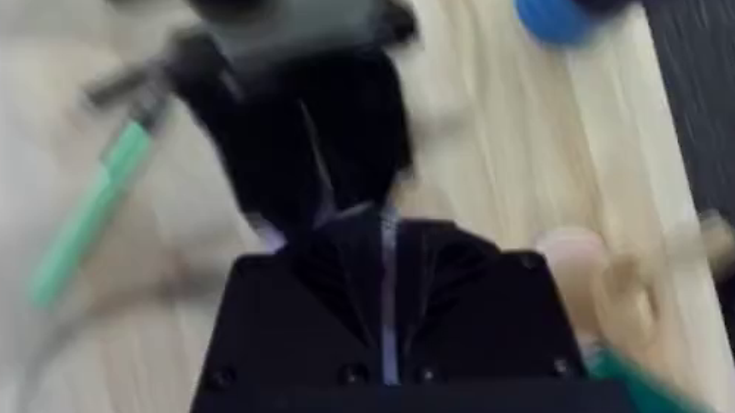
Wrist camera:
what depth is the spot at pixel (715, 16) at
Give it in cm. 157 centimetres or so.
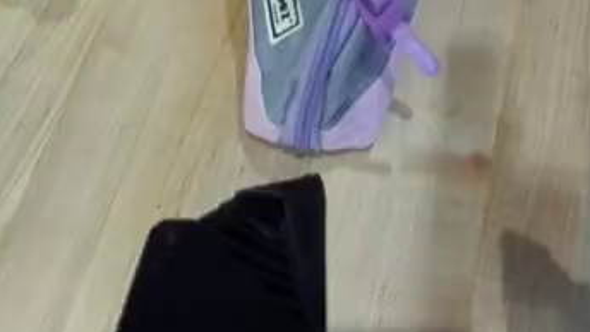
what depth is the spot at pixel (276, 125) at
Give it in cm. 30 centimetres or so.
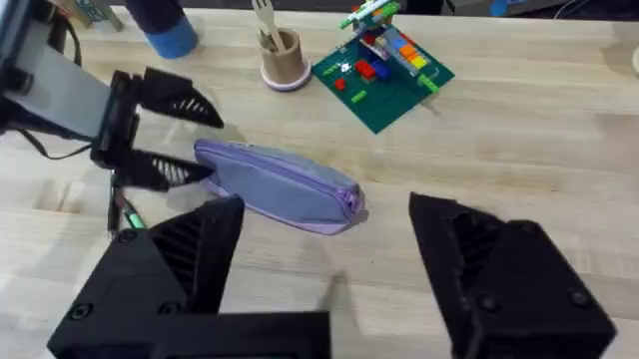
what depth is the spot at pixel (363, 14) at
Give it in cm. 49 centimetres or so.
